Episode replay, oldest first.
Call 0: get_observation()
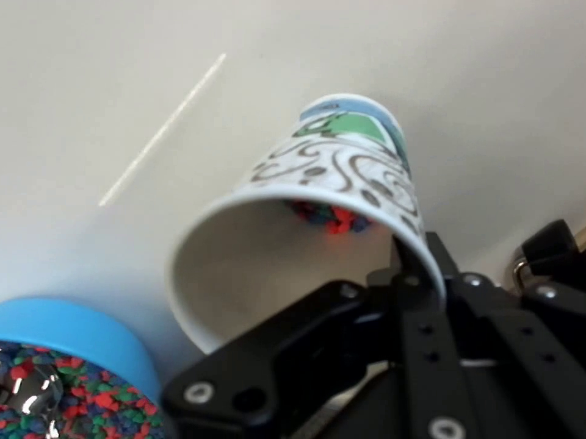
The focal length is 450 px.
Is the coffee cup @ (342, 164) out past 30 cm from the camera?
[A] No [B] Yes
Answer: A
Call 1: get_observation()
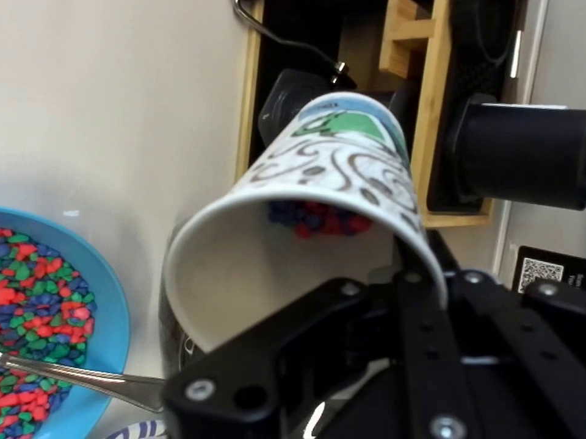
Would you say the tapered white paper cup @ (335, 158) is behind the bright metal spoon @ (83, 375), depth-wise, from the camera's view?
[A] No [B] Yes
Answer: A
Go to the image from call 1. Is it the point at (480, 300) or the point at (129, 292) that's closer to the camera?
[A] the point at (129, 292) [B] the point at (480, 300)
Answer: B
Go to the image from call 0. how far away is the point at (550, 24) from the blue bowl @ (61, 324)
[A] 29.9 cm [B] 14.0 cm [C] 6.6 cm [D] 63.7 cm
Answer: A
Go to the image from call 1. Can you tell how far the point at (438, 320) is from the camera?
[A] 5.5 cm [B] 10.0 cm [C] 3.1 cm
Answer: B
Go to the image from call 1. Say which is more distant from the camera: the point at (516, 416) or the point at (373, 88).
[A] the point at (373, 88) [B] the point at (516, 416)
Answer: A
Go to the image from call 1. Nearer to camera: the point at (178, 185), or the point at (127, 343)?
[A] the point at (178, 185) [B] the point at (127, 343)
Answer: B
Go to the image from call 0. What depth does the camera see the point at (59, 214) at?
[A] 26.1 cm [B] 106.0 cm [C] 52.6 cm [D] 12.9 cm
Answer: A
